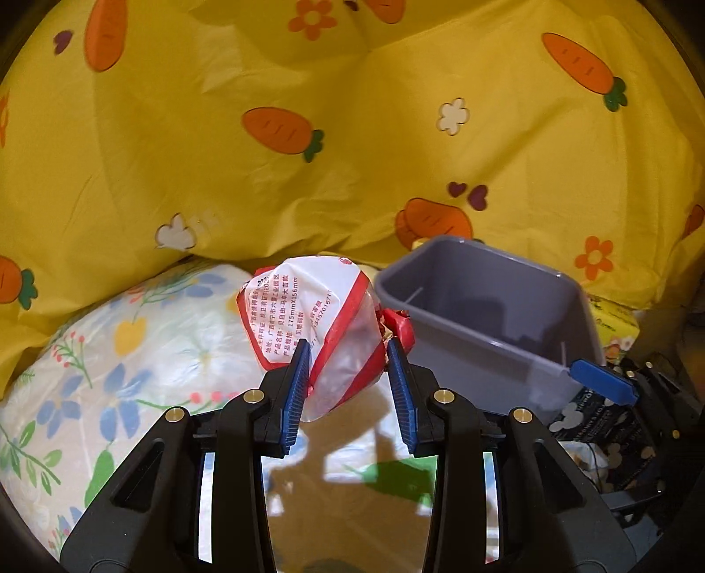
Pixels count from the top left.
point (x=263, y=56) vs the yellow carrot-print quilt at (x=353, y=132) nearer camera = point (x=263, y=56)
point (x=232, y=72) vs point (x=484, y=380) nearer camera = point (x=484, y=380)
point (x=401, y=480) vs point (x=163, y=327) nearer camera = point (x=401, y=480)
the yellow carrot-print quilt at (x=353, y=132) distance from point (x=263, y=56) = 24 centimeters
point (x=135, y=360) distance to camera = 23 centimeters
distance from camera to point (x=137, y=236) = 25 centimeters
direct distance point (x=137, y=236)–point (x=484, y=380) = 40 centimeters
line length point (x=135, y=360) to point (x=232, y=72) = 43 centimeters
